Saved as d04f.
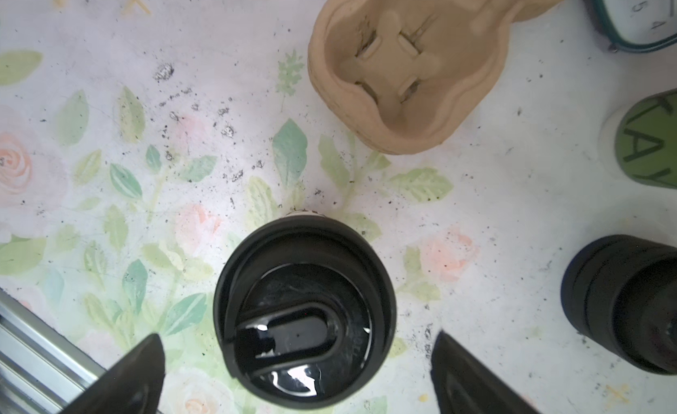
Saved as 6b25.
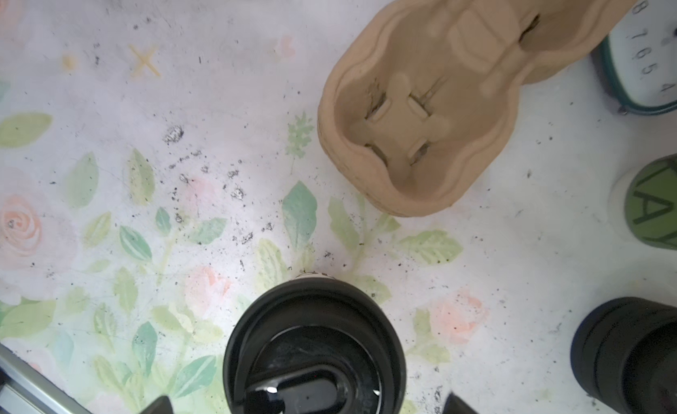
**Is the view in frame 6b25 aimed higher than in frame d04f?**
yes

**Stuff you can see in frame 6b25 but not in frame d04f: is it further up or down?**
up

